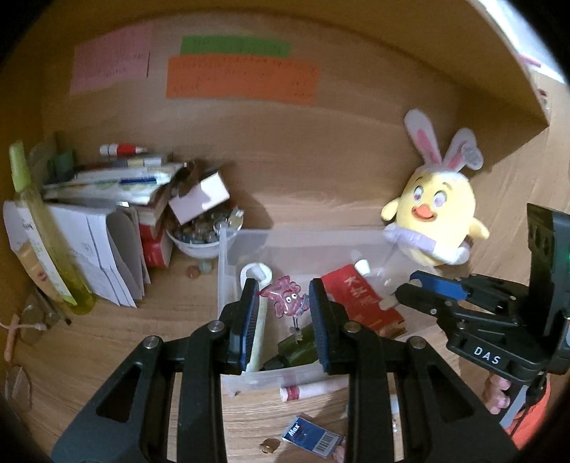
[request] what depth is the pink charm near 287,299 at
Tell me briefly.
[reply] Its depth is about 124 millimetres.
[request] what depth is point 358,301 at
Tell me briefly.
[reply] Its depth is about 252 millimetres.
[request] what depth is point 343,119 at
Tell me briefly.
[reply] Its depth is about 295 millimetres.
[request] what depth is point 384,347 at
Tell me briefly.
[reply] Its depth is about 67 millimetres.
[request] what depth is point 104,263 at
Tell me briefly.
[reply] Its depth is about 162 millimetres.
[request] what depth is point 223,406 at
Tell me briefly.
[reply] Its depth is about 148 millimetres.
